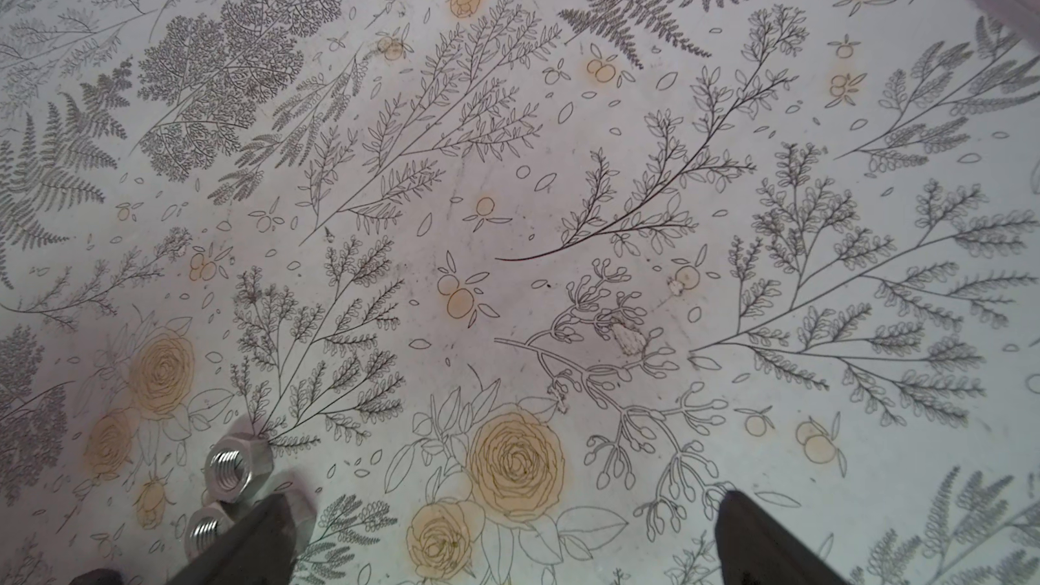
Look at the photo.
the silver nut at pixel 238,461 - width = 27 millimeters
the silver nut at pixel 238,461 camera range = 194 millimeters
